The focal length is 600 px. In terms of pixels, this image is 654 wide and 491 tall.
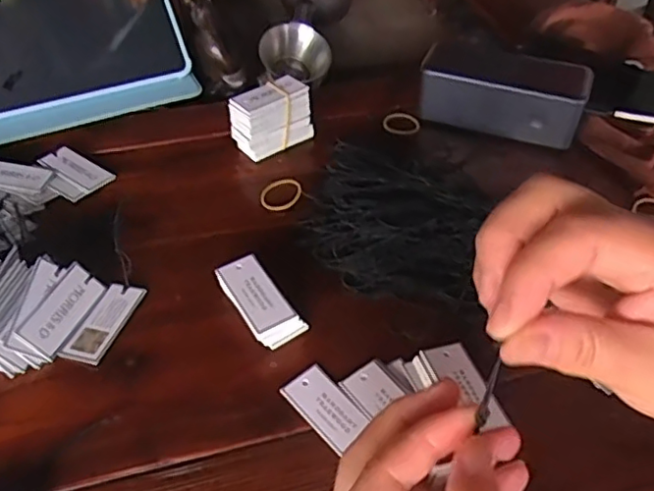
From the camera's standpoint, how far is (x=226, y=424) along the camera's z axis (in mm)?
326

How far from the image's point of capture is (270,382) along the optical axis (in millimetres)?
343

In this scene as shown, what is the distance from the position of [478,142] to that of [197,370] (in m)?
0.299

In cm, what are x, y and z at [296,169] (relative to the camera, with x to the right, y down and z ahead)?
(-2.5, -6.2, 48.7)

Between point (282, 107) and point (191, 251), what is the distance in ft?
0.454

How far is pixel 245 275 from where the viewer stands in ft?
1.216

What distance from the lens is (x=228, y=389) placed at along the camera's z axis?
34.1 centimetres

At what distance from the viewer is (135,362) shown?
35.4cm

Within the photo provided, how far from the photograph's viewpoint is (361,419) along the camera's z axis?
324 mm

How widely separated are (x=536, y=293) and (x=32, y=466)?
0.263 m

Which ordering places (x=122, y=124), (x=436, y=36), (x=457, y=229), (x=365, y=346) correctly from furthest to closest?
1. (x=436, y=36)
2. (x=122, y=124)
3. (x=457, y=229)
4. (x=365, y=346)

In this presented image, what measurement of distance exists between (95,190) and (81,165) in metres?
0.035

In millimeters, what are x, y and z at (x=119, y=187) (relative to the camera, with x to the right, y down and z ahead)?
(-161, -45, 468)

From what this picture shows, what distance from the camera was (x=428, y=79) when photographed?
0.495m

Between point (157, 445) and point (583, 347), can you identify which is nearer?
point (583, 347)

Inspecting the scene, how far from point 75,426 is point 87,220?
0.167 meters

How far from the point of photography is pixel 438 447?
213 mm

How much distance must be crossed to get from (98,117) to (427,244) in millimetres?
329

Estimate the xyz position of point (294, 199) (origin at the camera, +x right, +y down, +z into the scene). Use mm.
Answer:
(-24, -34, 448)

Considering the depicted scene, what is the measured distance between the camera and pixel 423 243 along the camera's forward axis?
15.45 inches

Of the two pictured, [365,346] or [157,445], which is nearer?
[157,445]

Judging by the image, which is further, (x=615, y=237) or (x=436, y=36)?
(x=436, y=36)

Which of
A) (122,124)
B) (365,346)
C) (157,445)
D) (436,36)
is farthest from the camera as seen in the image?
(436,36)
